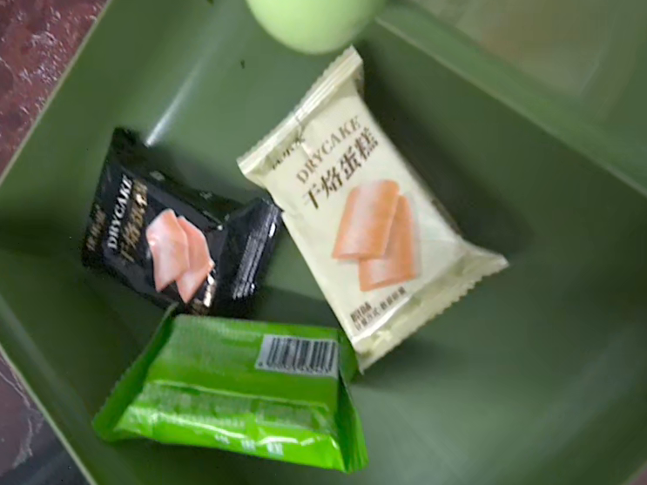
The depth of the bright green packet seen at (240, 387) is 6.9 in.
Measured end to end, the bright green packet seen at (240, 387) is approximately 2.7 in.
Relative to the camera, the black packet seen at (136, 194) sits at a depth of 8.7 in.
As the crow flies, the bright green packet seen at (240, 387) to the black packet seen at (136, 194) is 3.5 in.
